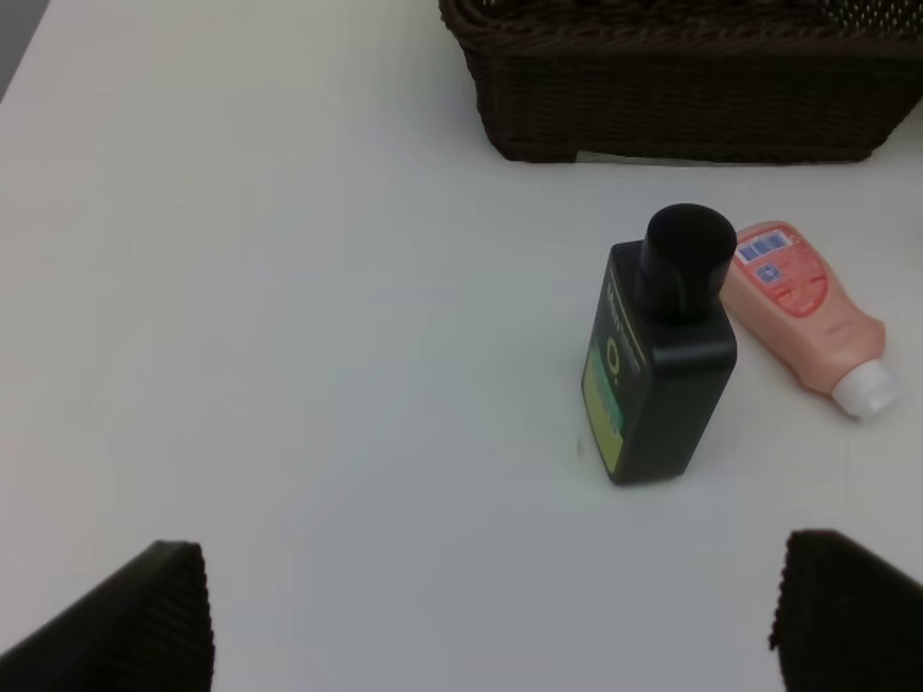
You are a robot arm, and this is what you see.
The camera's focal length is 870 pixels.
measured fingertip distance to the bottle seen at (x=661, y=361) (cm): 22
